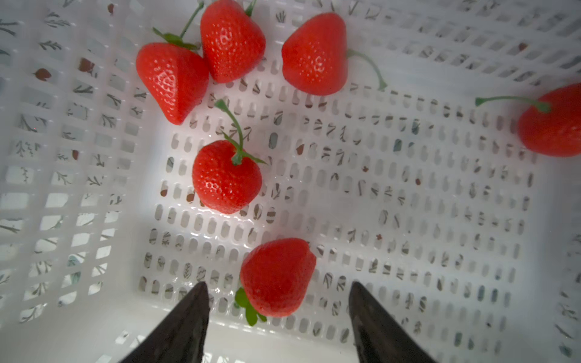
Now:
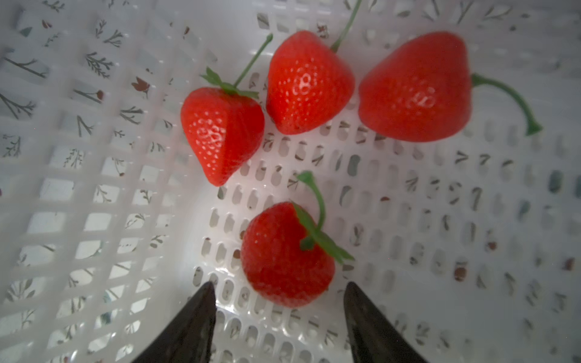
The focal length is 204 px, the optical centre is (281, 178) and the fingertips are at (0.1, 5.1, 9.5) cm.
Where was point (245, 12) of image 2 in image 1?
out of view
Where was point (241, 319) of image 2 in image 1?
[197, 239]
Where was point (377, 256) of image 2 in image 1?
[295, 181]
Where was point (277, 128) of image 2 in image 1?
[213, 78]
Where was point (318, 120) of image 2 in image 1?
[240, 69]
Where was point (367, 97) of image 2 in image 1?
[285, 59]
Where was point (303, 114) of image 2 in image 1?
[227, 62]
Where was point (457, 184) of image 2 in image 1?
[347, 127]
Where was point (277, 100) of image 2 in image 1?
[208, 50]
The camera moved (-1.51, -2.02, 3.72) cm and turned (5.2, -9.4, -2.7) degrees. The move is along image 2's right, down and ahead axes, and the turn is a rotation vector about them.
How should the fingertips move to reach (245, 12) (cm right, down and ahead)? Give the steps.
Match in image 1: out of view, so can't triangulate
Estimated depth ≈ 11.7 cm
Right of the camera ≈ -2.0 cm
Down from the camera ≈ -8.9 cm
From the fingertips = (right, down, depth) − fingertips = (-2.0, -8.9, 11.7) − (0.1, 5.1, 9.5) = (-2.1, -14.0, 2.2) cm
Between the fingers? no
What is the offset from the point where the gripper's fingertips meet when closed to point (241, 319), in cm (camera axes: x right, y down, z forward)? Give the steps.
Match in image 1: (197, 239)
Lens distortion: small
Corrected for the turn = (197, 239) rotated by (-5.2, 9.4, 2.7) degrees = (229, 253)
Disparity in y = 253 − 319 = -66 px
Pixels from centre = 253 − 178 = 75 px
Depth = (focal length × move down − pixels from centre × move ahead) ÷ disparity = (204 × (-2.02) − 75 × 3.72) ÷ (-66) = (-412.08 − 279) ÷ (-66) = -691.08 ÷ (-66) = 10.5 cm
Right of the camera ≈ -2.1 cm
Down from the camera ≈ 6.8 cm
From the fingertips = (right, down, depth) − fingertips = (-2.1, 6.8, 10.5) − (0.1, 5.1, 9.5) = (-2.2, 1.7, 1.0) cm
Between the fingers? no
